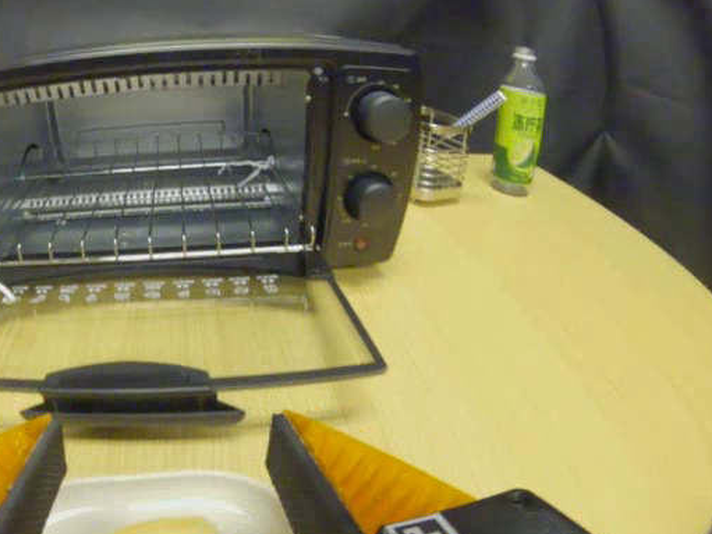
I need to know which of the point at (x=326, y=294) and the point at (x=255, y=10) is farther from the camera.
The point at (x=255, y=10).
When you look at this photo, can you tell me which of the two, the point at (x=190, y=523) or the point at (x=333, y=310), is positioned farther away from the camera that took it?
The point at (x=333, y=310).
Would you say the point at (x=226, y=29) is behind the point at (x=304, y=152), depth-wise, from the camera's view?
Yes.
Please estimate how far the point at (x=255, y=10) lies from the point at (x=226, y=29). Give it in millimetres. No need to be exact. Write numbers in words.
Sixty millimetres.
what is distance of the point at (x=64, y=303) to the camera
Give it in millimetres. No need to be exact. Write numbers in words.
Two hundred sixty-nine millimetres.
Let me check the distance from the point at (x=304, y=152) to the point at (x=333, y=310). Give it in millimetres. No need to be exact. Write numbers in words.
One hundred twenty-seven millimetres.
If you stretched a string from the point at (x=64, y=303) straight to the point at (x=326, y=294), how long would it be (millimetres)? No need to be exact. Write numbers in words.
One hundred ninety-four millimetres.
